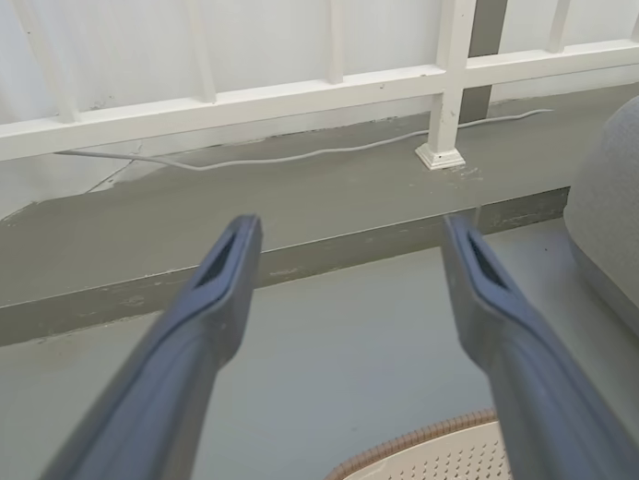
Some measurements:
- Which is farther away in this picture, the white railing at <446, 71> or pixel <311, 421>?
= white railing at <446, 71>
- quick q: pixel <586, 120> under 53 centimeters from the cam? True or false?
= False.
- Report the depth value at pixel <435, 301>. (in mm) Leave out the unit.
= 697
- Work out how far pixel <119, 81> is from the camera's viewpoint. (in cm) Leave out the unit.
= 84.5
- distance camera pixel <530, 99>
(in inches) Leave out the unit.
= 40.5
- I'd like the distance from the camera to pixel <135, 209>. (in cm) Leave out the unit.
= 78.6
